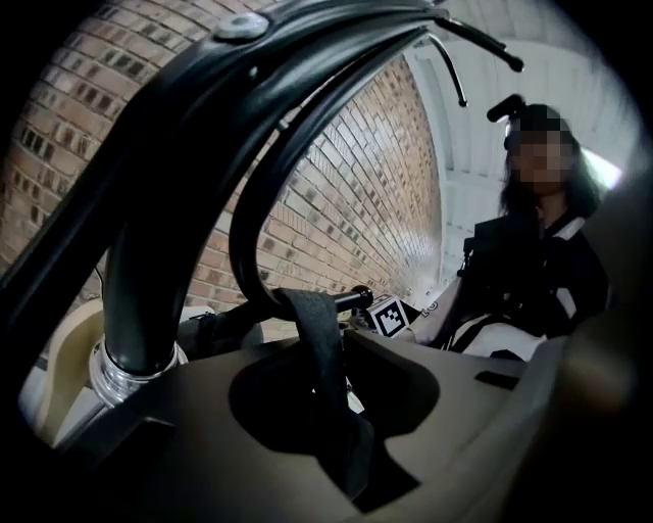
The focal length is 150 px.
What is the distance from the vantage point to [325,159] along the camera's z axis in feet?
1.65

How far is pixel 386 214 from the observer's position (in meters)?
0.89

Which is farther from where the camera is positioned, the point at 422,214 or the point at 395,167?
the point at 422,214

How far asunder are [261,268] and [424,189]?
142.3 cm

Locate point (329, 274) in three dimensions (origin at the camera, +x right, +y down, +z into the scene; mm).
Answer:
(14, 69, 771)

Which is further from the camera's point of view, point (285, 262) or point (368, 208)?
point (368, 208)

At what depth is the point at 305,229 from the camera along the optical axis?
57.5cm

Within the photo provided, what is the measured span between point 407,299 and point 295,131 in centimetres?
257.5

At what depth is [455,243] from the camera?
86.81 inches

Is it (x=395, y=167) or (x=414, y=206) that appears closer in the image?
(x=395, y=167)

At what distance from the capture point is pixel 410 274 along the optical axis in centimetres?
176.7

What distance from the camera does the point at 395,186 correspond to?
0.84 m

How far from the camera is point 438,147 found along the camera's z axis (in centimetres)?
107.5

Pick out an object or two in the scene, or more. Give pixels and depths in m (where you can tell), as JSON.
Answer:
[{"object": "low hook", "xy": [347, 301], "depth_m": 0.116}, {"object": "strap", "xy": [312, 313]}]

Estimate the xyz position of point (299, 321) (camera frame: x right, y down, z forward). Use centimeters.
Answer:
(-1.4, 3.3, 7.9)

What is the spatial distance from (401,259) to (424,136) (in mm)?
1072

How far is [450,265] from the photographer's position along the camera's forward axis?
259.0 cm

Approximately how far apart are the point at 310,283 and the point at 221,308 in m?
0.39
